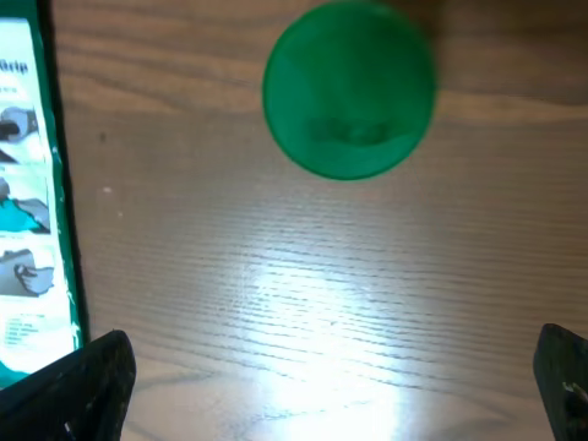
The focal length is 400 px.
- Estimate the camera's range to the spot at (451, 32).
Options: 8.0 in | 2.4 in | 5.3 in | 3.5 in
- 8.0 in
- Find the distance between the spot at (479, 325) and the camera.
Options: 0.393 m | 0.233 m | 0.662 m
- 0.233 m
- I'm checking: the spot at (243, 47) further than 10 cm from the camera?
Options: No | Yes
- Yes
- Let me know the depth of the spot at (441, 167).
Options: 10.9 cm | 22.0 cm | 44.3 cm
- 22.0 cm
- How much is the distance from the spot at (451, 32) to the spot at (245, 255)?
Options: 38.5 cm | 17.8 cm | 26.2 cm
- 17.8 cm
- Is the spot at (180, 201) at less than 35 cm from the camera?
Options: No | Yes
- Yes
